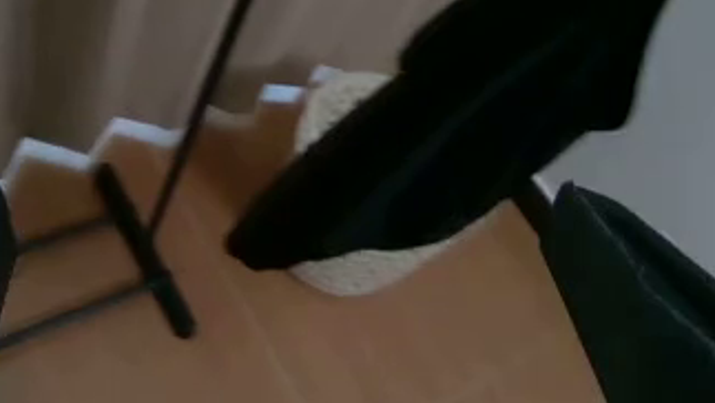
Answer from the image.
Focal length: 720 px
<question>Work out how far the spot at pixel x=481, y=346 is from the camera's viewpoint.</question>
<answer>1.7 meters.</answer>
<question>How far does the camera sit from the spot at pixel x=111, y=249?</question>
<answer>1.4 meters.</answer>
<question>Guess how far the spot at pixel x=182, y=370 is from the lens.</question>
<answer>1.3 meters.</answer>
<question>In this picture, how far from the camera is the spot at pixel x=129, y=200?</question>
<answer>1.4 meters.</answer>
